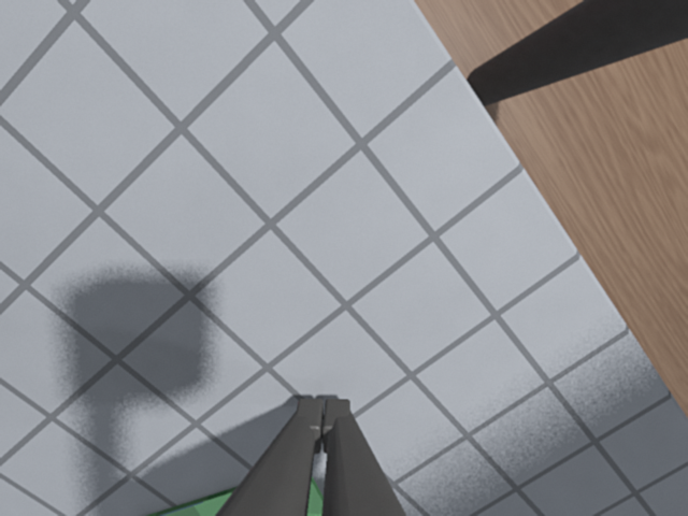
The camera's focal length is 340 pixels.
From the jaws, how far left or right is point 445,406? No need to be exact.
right: 5 centimeters
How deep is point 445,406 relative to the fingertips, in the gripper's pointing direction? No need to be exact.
~1 centimeter
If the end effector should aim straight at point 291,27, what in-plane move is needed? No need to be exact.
left: 1 centimeter, up: 13 centimeters
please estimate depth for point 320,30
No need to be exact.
~10 centimeters
